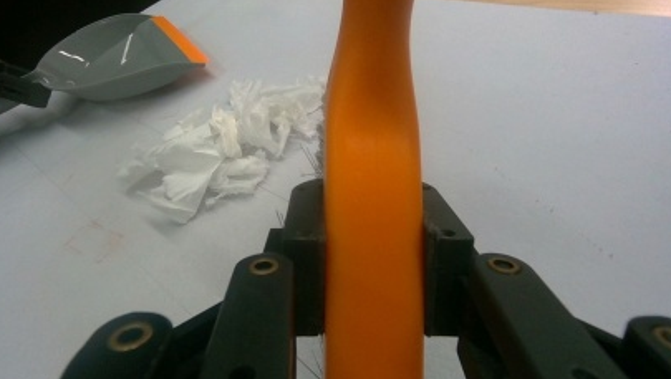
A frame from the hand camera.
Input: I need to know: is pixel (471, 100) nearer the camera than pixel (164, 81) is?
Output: yes
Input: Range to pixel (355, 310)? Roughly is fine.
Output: 78 millimetres
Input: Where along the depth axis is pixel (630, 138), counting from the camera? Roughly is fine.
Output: 227 millimetres
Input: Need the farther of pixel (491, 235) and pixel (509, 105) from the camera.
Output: pixel (509, 105)
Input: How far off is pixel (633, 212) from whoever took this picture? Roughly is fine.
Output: 194 millimetres
